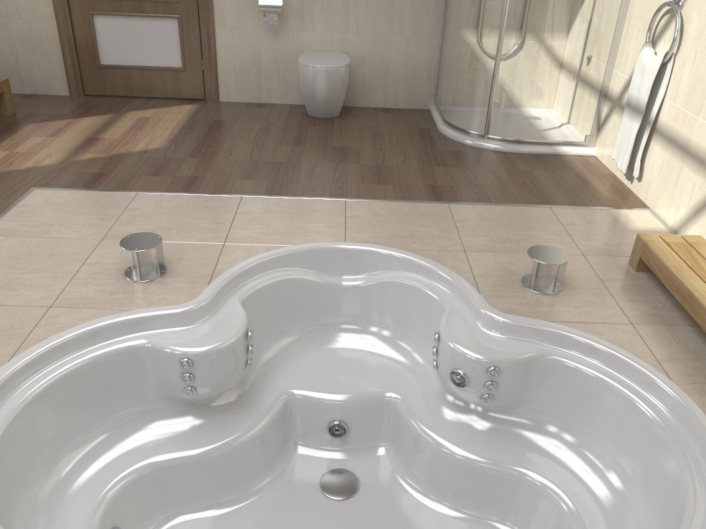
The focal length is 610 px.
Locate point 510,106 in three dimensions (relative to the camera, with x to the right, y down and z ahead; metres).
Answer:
(0.93, -0.93, 3.60)

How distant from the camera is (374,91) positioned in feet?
14.4

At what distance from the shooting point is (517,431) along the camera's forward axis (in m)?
2.16

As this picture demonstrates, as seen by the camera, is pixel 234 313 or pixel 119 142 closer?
pixel 234 313

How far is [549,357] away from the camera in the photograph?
2039 millimetres

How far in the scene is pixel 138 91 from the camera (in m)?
4.40

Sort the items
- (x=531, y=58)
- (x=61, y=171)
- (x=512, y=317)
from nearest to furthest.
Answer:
(x=512, y=317) → (x=61, y=171) → (x=531, y=58)

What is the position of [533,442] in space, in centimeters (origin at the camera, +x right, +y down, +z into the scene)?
(63, 62, 213)

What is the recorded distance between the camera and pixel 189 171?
320 cm

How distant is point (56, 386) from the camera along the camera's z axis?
186 centimetres

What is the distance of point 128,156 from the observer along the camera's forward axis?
3373 mm

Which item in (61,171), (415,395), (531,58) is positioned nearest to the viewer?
(415,395)

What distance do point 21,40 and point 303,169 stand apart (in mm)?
2433

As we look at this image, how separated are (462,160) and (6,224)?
2.35 metres

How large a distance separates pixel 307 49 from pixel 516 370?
3.01 meters

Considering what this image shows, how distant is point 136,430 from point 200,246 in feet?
2.52

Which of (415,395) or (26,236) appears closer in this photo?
(415,395)

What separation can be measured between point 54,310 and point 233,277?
61 centimetres

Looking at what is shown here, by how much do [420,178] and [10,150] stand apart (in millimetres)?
2259

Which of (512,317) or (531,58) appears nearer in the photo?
(512,317)

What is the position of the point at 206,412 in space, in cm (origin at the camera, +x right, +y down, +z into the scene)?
(-52, 53, 217)

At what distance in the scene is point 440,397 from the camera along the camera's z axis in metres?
2.30

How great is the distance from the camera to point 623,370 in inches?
76.3
